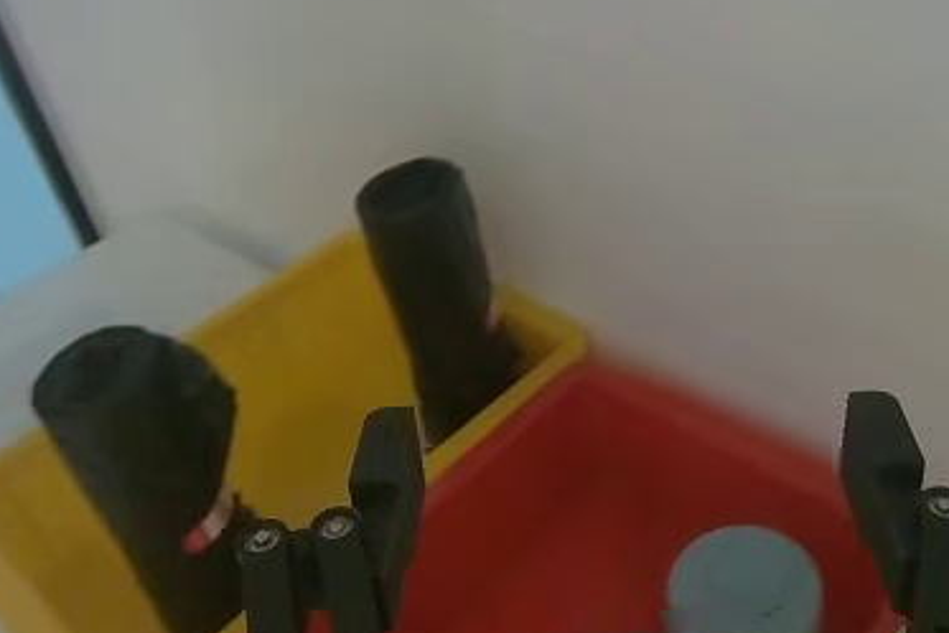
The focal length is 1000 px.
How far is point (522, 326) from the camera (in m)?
0.479
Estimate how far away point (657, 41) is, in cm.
35.7
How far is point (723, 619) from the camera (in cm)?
31.7
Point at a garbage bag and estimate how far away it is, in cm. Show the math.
Position in the image: (151, 458)
Endpoints: (99, 517), (232, 438)
Size in pixels = √((232 − 99)² + (517 − 438)²) = 155 px
Real size ≈ 5.2 cm
Depth = focal length × real size ÷ size in pixels = 1000 × 5.2 ÷ 155 = 33.5 cm
